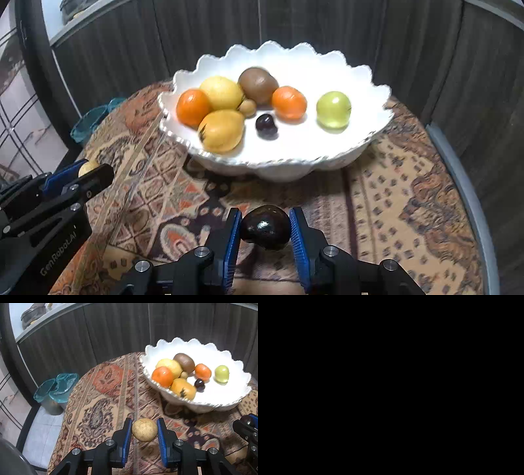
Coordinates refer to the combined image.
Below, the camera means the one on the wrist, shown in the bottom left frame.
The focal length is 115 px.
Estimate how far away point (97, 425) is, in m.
0.21
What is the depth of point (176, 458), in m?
0.06
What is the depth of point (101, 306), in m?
0.51
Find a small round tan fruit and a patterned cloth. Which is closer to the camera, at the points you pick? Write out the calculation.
Small round tan fruit: pixel (144, 430), depth ≈ 10.6 cm
Patterned cloth: pixel (108, 399), depth ≈ 25.8 cm
Depths: 10.6 < 25.8
Closer: small round tan fruit
